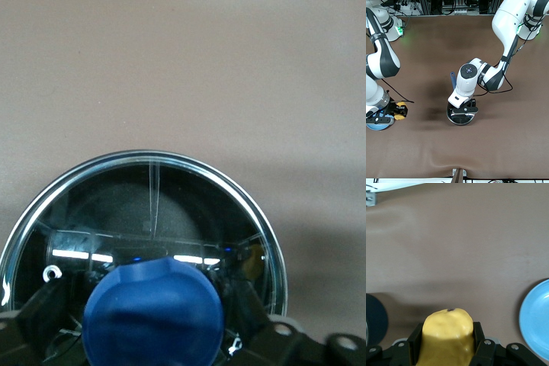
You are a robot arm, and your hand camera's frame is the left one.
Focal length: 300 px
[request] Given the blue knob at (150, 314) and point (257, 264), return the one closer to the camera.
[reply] The blue knob at (150, 314).
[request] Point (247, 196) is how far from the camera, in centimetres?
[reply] 19.0 centimetres.
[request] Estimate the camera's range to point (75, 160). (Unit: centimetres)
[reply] 25.5 centimetres.
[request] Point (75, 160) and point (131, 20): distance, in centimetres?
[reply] 14.0 centimetres.
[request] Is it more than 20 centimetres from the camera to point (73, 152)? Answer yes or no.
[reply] Yes.
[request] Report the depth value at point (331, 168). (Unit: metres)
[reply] 0.293 metres.
